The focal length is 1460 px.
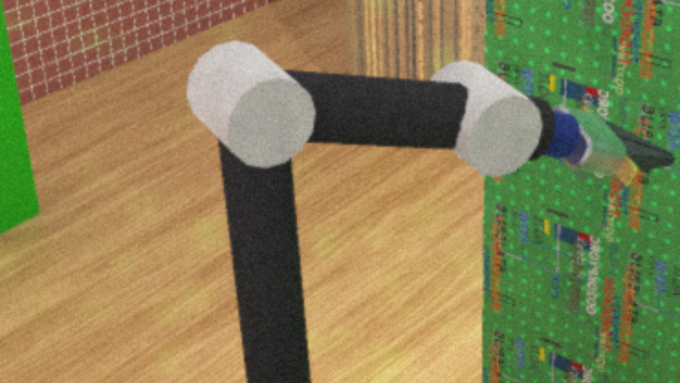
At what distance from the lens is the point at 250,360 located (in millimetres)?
1387

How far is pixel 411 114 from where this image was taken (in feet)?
4.301

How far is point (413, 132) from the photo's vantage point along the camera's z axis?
1.319 metres

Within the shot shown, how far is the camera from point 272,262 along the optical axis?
1.321 metres

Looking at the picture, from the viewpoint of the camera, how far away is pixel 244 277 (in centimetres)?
133.6

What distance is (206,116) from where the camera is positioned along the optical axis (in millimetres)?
1262

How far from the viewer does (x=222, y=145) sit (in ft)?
4.184

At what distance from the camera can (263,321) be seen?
1.353 m

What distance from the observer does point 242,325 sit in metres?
1.374
